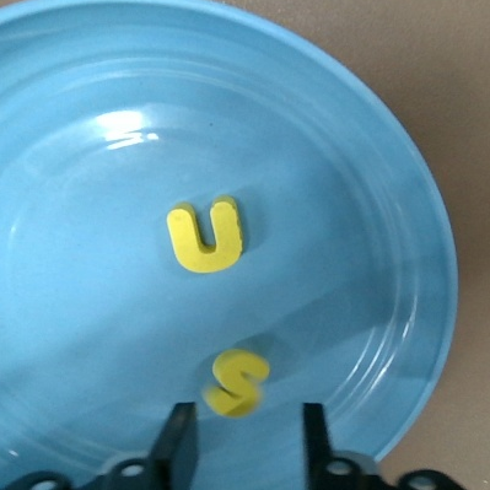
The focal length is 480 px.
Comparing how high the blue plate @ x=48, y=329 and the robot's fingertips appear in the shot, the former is higher.
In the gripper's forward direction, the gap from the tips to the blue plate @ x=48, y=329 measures 13 millimeters.
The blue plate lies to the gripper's left.
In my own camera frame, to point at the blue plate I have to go up.
